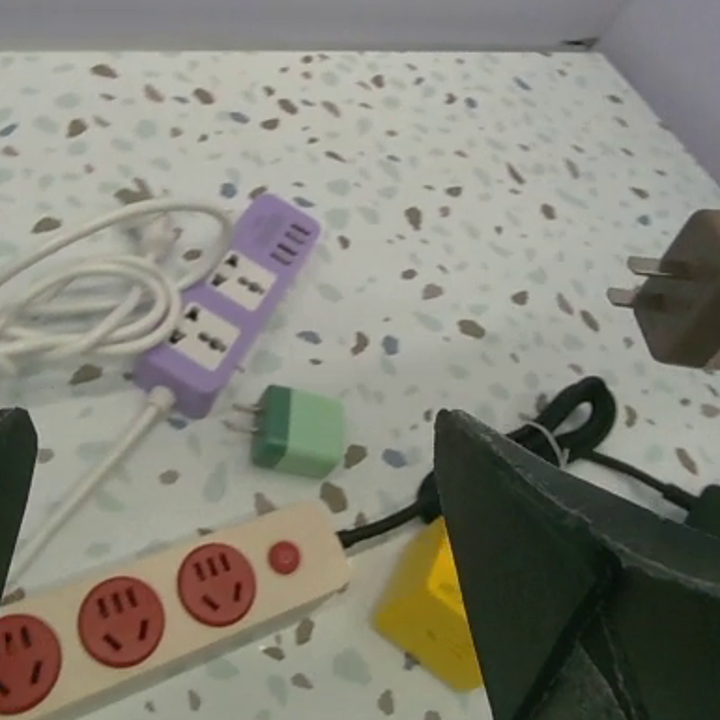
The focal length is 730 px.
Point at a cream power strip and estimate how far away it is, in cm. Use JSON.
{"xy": [150, 608], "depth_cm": 31.2}
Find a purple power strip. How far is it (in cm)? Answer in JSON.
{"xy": [232, 302], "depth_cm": 42.3}
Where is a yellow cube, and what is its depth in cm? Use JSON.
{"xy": [438, 608], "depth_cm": 33.2}
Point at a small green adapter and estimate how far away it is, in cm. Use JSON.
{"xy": [302, 432], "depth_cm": 39.2}
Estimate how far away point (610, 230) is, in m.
0.636
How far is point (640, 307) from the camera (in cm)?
20.6
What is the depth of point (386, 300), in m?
0.505
